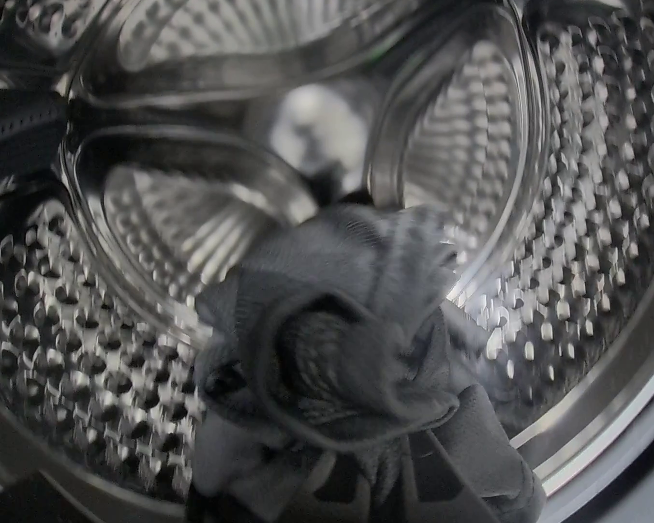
how far is the spot at 564,185 from the spot at 259,181 in real life
Answer in inches.
11.4 in
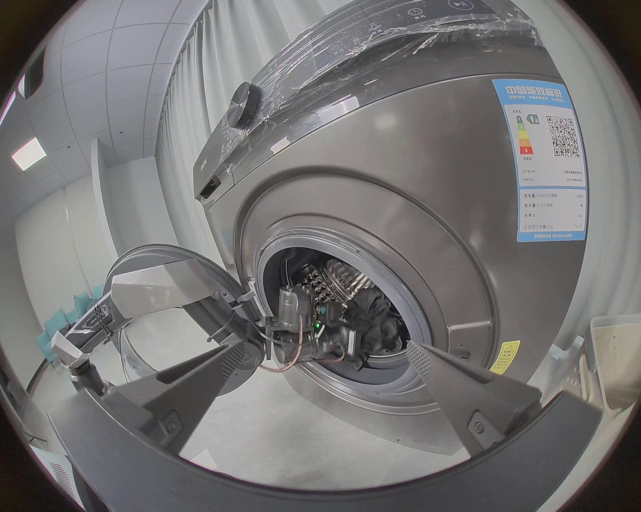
how far is the spot at 221,188 from the spot at 226,371 in real life
Answer in inches.
11.4 in
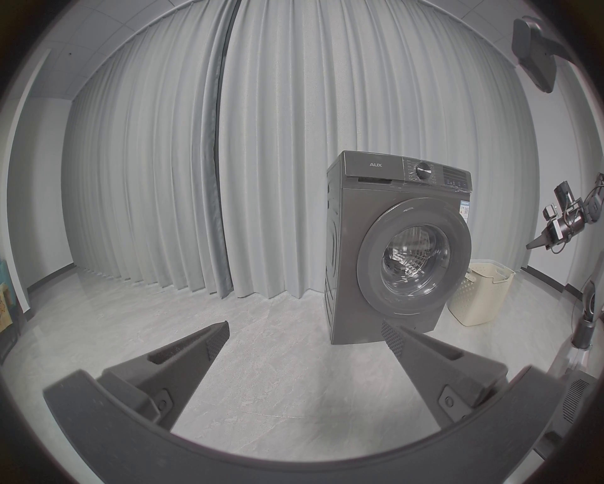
how far is the spot at 371,253 from the spot at 223,164 in real life
Answer in inches.
35.1 in
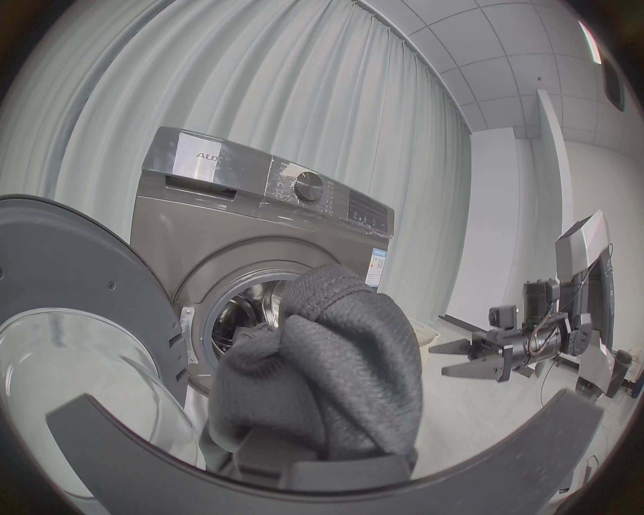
how far is the spot at 464,166 from the spot at 422,228 in real life
Answer in inches.
55.6 in
